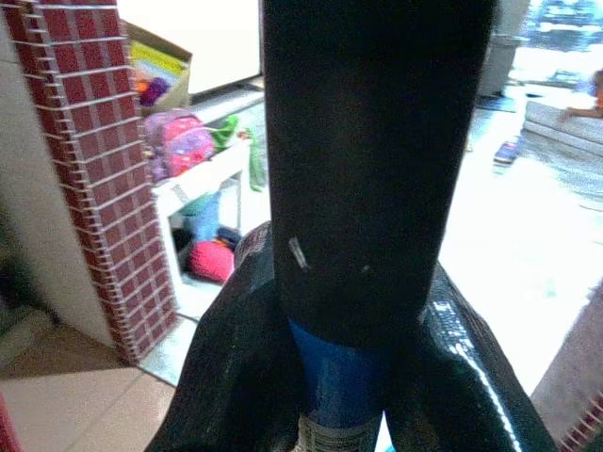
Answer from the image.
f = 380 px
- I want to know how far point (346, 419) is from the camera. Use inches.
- Roughly 2.8 inches from the viewpoint.
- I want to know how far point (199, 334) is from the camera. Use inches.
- Roughly 2.4 inches from the viewpoint.
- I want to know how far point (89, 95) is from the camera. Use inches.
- Roughly 27.3 inches from the viewpoint.
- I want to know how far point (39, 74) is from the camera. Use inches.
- Roughly 24.8 inches from the viewpoint.
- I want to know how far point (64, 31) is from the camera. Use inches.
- Roughly 24.8 inches from the viewpoint.
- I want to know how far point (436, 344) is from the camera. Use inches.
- Roughly 2.3 inches from the viewpoint.
